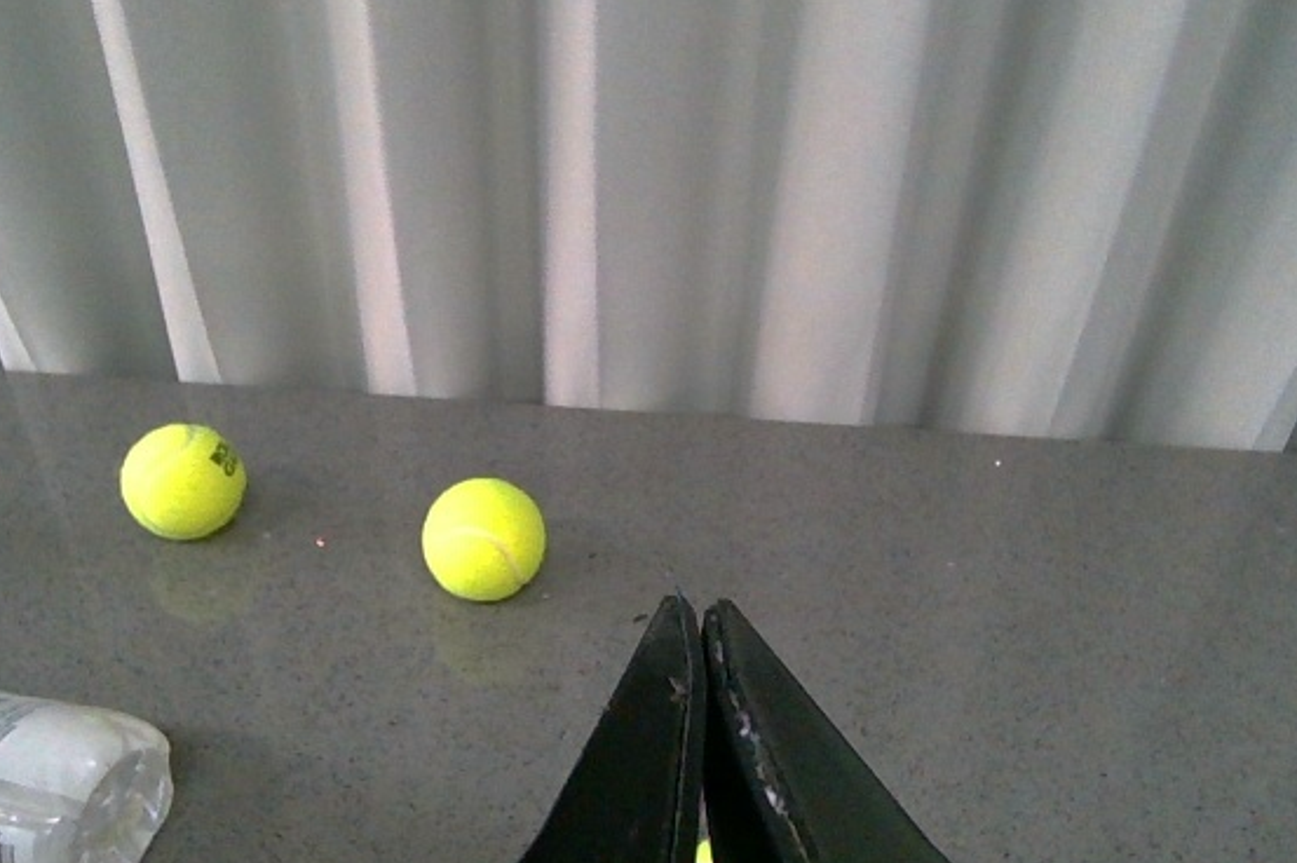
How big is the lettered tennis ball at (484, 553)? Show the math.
Physical size: about 6.6 cm
Edge pixels: (484, 479), (484, 601)
Size in pixels = 601 - 479 = 122 px
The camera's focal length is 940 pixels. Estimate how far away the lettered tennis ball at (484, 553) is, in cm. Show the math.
Distance = focal length * physical size / size in pixels = 940 * 6.6 / 122 = 50.9 cm
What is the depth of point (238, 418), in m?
0.690
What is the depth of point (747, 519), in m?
0.599
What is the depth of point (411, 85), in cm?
60.3
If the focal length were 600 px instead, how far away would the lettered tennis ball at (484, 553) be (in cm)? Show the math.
Distance = focal length * physical size / size in pixels = 600 * 6.6 / 122 = 32.5 cm
